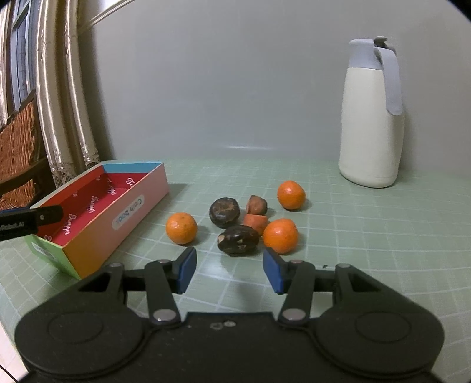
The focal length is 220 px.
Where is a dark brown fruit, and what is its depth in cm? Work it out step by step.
Pixel: (238, 239)
Opposite edges: (217, 241), (258, 238)
Apparent span = sqrt((258 - 217)^2 + (241 - 238)^2) = 41 px
Real span ≈ 4.4 cm
Distance from the camera = focal length * real span / apparent span = 220 * 4.4 / 41 = 23.6 cm
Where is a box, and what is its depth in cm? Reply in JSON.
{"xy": [125, 200], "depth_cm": 27.2}
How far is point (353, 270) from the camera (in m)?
0.079
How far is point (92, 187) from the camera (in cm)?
38.3
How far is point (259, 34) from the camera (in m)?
0.383
